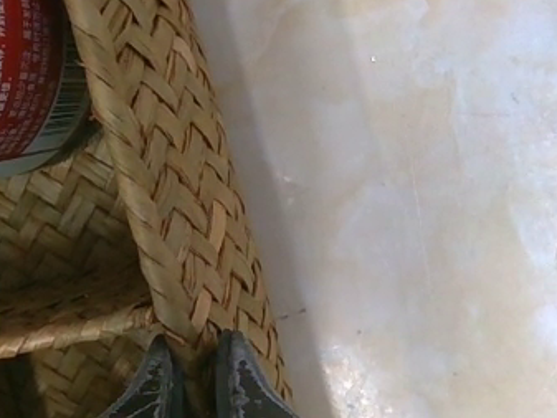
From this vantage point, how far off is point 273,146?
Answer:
~18.3 cm
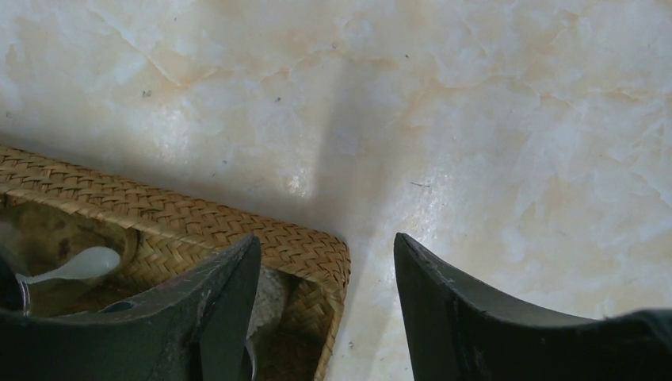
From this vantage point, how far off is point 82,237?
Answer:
~22.2 cm
